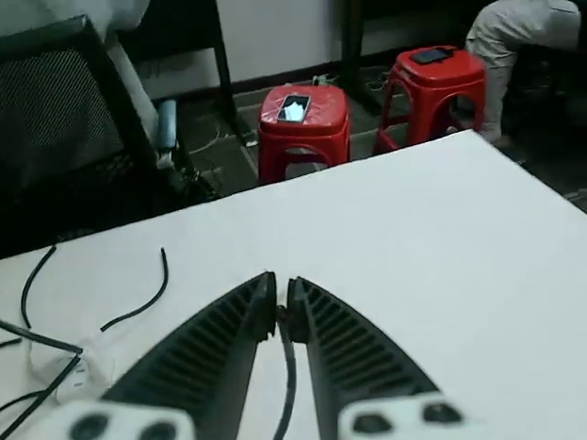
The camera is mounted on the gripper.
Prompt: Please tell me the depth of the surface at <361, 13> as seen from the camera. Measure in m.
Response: approx. 1.574 metres

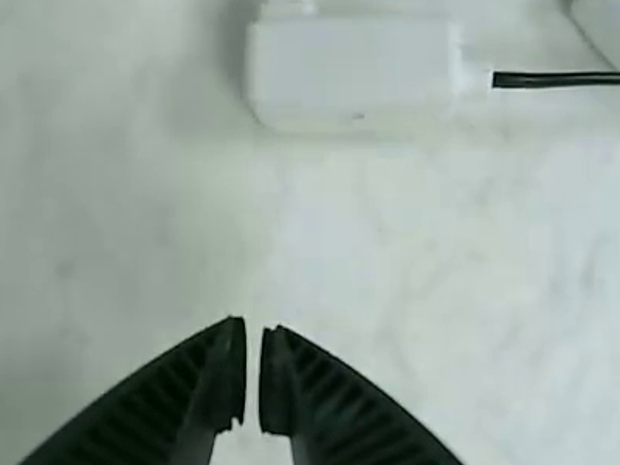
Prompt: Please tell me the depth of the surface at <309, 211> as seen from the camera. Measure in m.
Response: approx. 0.180 metres

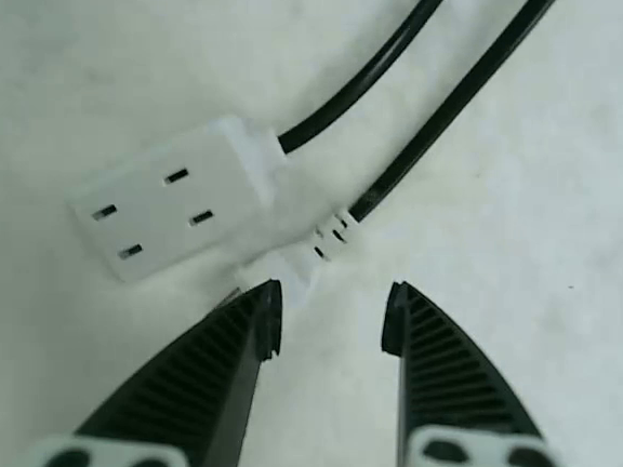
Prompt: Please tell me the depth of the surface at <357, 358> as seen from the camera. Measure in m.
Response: approx. 0.162 metres

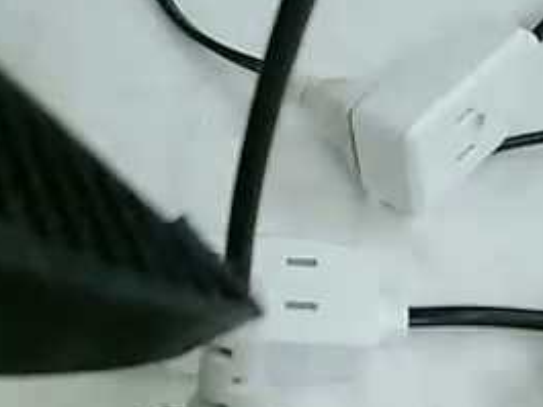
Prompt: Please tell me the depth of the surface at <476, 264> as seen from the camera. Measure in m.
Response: approx. 0.226 metres

